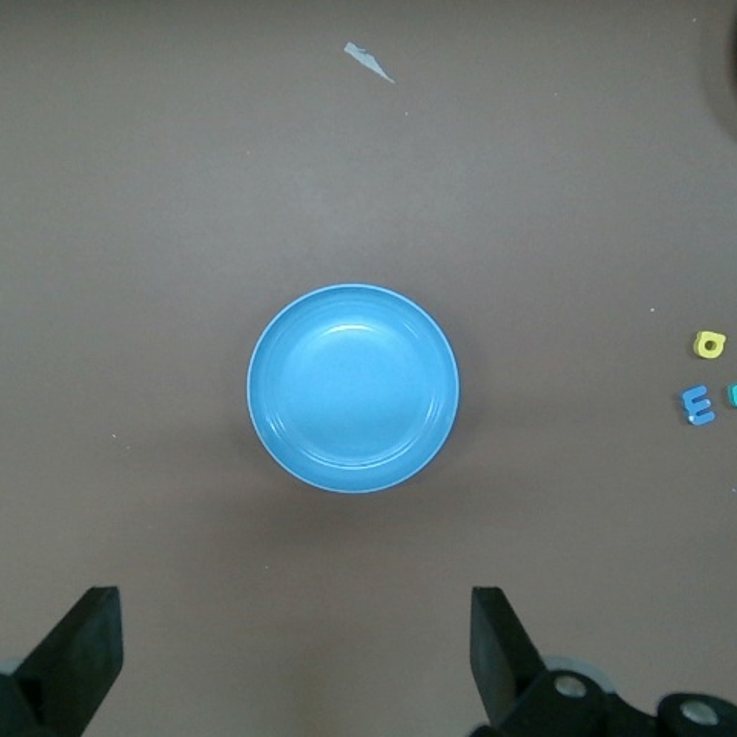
side shift to align with the blue plate located at 352,369: 0.026 metres to the right
TCP to the blue plate located at 352,369 along tool axis: 0.407 metres
gripper-frame vertical shift to the blue plate located at 352,369: 0.032 metres up
